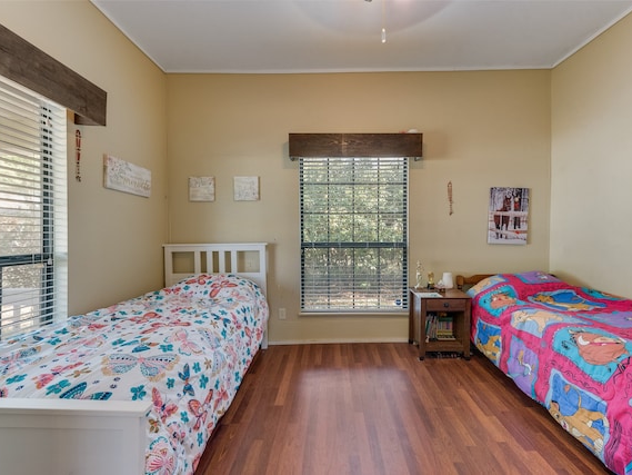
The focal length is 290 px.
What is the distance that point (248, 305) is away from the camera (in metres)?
2.32

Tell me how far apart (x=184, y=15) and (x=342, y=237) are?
2263mm

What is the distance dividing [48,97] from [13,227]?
2.41 ft

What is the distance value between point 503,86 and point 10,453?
407 cm

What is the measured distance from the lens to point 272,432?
1699 millimetres

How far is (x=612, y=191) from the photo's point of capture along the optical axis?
2.24m

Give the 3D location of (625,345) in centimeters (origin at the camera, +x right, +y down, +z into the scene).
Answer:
(162, 56, 142)

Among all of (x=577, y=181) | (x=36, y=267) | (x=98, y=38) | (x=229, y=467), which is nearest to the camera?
(x=229, y=467)

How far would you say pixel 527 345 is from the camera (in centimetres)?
192

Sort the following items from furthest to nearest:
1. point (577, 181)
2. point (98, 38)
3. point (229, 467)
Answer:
point (577, 181) > point (98, 38) > point (229, 467)

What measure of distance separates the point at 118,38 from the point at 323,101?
5.83 feet

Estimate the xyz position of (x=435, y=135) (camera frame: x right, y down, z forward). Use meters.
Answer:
(1.25, -1.06, 2.91)

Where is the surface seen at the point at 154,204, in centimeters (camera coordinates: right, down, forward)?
(-155, -32, 284)

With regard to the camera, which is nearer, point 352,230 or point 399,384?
point 399,384

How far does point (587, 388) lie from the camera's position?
143 centimetres

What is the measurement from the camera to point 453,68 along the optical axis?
2871 mm

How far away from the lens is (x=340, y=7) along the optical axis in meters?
2.09

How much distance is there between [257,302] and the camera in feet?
8.37

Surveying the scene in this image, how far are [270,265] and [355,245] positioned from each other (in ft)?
3.01

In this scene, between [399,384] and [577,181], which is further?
[577,181]

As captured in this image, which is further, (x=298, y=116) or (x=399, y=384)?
(x=298, y=116)

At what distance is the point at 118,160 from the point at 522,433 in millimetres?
3361

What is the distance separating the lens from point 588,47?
2444 mm
